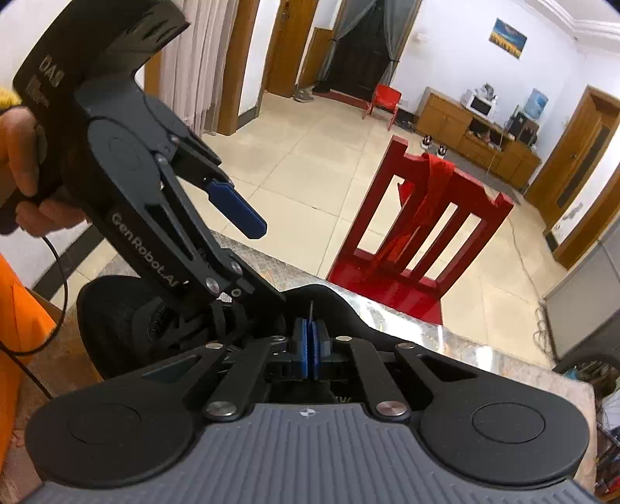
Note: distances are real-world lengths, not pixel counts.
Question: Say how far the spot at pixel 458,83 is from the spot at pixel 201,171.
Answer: Approx. 12 feet

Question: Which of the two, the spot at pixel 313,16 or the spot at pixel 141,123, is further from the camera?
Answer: The spot at pixel 313,16

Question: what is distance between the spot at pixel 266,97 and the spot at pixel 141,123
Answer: Approx. 10 feet

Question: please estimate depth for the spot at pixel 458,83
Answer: Approx. 9 feet

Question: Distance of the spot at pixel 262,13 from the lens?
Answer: Approx. 5 feet

